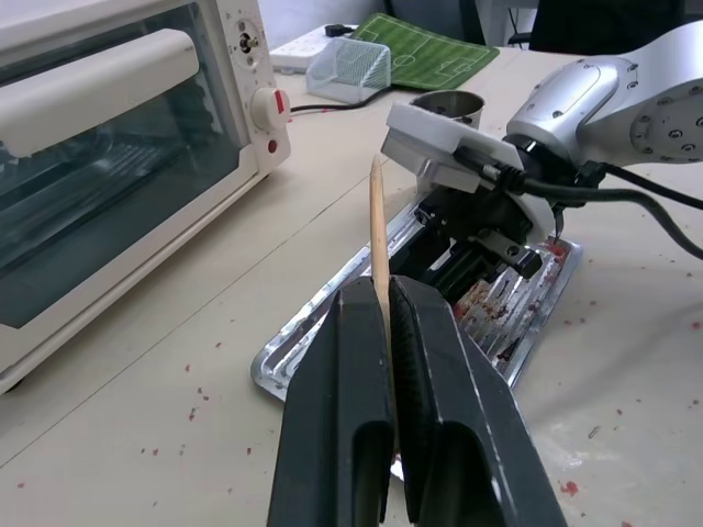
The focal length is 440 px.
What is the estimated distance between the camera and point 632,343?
0.253 meters

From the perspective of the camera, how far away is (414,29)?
2.334 ft

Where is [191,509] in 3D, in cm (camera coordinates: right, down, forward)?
(-7.8, 12.1, 21.3)

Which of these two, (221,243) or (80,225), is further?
(221,243)

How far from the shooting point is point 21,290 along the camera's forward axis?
252 millimetres

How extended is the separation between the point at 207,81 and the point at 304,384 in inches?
12.82

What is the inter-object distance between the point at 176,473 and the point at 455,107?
351 millimetres

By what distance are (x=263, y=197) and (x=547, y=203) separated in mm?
283

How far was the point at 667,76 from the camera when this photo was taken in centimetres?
21.2

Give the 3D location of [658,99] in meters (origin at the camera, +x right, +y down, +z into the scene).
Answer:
(0.154, -0.083, 0.212)

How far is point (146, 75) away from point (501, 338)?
10.12 inches

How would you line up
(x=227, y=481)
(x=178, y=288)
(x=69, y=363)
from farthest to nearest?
1. (x=178, y=288)
2. (x=69, y=363)
3. (x=227, y=481)

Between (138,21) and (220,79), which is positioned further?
(220,79)

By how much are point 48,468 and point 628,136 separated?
369mm

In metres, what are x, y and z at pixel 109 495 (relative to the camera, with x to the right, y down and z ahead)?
(-0.126, 0.120, 0.225)

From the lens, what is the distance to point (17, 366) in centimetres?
25.3

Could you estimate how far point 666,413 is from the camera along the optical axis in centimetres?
21.8

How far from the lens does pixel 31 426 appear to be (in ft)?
0.867

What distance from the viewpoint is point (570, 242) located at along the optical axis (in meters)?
0.325

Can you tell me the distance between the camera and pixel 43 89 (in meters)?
0.208

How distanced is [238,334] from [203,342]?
0.025 metres

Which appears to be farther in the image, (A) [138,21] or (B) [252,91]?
(B) [252,91]

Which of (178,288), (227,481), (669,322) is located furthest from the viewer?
(178,288)
